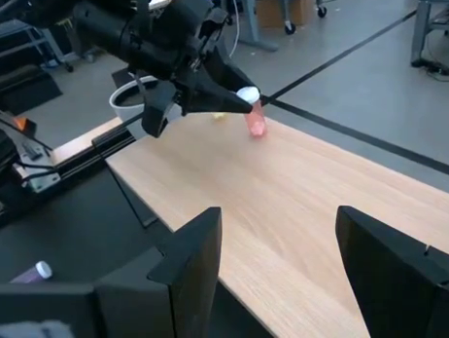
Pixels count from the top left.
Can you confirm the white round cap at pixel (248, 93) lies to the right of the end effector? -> No.
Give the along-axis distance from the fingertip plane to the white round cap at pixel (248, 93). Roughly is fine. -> Approx. 28 centimetres.
